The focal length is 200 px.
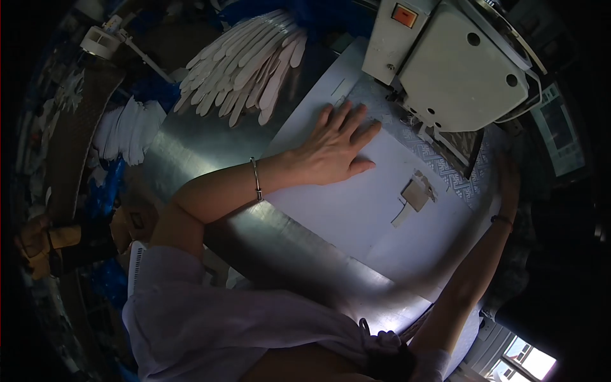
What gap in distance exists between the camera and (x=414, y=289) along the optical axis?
0.312 m

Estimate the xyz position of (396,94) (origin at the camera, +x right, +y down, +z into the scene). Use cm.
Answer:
(12.9, -14.4, 24.8)

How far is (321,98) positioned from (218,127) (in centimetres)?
20.2

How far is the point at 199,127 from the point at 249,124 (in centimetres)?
11.2

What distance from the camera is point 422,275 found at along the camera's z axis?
311mm

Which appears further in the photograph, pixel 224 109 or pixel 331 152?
pixel 224 109

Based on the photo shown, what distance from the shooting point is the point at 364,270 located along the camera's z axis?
0.313 m

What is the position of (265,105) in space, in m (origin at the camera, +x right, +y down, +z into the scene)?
(-0.081, -0.153, 0.325)

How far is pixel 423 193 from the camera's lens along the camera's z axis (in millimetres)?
316

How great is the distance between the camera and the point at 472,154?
293mm

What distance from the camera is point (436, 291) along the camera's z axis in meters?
0.311

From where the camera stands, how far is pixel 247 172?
29.6cm

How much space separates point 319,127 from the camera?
0.296 metres

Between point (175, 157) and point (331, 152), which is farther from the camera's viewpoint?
point (175, 157)

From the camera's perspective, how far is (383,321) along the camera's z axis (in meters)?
0.312

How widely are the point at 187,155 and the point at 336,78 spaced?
331 mm

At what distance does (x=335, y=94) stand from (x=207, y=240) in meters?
0.362

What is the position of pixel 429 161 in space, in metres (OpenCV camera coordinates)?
(0.223, -0.054, 0.317)

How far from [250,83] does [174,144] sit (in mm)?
206

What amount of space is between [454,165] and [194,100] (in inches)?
21.31
